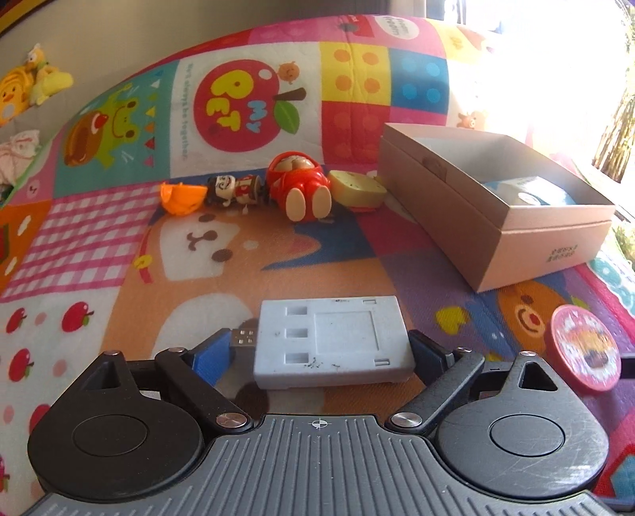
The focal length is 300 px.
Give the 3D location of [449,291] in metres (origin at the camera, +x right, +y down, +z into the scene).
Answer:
(0.090, 0.021, 0.190)

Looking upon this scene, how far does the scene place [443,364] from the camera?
0.330 ft

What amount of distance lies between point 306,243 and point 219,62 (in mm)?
293

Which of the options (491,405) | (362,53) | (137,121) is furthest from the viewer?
(362,53)

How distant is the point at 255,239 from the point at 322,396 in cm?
14.2

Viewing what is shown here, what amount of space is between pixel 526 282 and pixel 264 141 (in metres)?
0.332

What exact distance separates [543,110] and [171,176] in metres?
0.667

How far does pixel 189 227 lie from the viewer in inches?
9.93

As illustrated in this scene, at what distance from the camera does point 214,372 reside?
0.113 m

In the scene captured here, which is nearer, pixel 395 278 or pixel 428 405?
pixel 428 405

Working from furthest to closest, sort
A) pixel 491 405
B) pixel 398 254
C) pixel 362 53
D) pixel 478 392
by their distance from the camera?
pixel 362 53, pixel 398 254, pixel 478 392, pixel 491 405

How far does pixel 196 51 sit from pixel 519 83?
551 mm

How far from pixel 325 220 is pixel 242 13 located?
3.650ft

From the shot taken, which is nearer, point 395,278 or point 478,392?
point 478,392

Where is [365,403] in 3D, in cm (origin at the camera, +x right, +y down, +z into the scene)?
(2.2, 6.7, 12.9)

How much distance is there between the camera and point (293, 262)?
21.5 centimetres

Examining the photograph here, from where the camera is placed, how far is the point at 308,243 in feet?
0.764

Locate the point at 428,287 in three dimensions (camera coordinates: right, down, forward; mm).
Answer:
(75, 18, 194)

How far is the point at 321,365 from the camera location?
0.120 meters

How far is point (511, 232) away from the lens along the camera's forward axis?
0.156m

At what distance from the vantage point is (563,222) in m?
0.164

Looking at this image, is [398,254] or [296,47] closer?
[398,254]

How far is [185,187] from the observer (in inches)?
9.37
